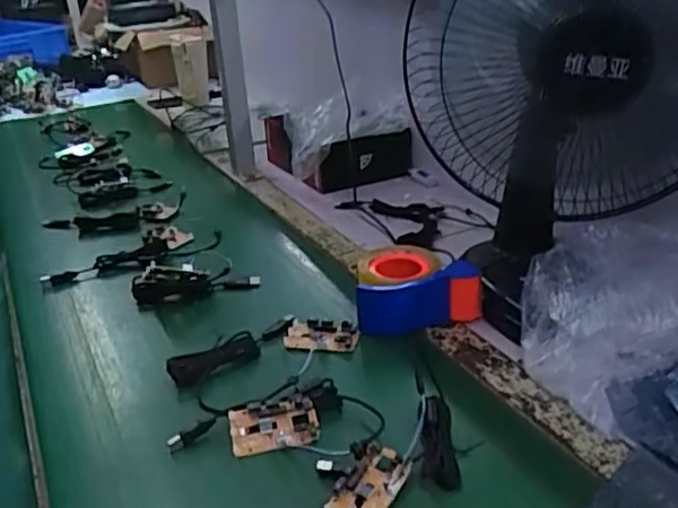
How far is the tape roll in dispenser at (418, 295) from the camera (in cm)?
80.6
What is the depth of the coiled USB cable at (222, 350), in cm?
73.1
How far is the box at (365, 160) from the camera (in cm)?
118.9
